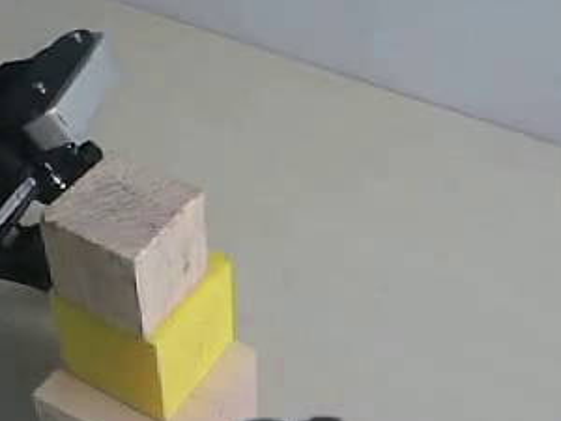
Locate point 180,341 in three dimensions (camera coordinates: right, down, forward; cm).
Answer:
(-4.5, 5.9, 41.3)

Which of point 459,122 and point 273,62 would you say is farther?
point 273,62

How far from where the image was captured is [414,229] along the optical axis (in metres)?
0.655

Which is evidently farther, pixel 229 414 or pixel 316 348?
pixel 316 348

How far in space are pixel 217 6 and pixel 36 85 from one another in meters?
0.398

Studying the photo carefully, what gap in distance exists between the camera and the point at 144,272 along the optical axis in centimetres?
37.0

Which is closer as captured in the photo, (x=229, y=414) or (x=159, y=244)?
(x=159, y=244)

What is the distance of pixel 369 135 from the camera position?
735mm

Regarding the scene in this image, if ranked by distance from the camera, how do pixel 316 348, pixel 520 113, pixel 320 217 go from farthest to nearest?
pixel 520 113, pixel 320 217, pixel 316 348

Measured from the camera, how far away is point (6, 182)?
1.489ft

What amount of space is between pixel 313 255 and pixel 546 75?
228 millimetres

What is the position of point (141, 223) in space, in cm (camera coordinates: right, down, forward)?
(-5.7, 0.5, 37.4)

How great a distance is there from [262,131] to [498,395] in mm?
297

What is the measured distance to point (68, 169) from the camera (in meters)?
0.458

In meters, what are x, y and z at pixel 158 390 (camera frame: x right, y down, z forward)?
(-0.055, 0.081, 0.416)

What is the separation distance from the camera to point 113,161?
40.5 cm

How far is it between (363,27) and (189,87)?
6.09 inches

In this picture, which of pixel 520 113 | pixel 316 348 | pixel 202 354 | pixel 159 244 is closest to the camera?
pixel 159 244

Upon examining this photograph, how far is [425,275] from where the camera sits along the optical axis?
2.032 ft

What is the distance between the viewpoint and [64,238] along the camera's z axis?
37.7cm

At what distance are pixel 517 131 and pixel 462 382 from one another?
25.9cm

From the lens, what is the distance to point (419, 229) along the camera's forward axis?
655mm

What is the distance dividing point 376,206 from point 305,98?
0.144 metres
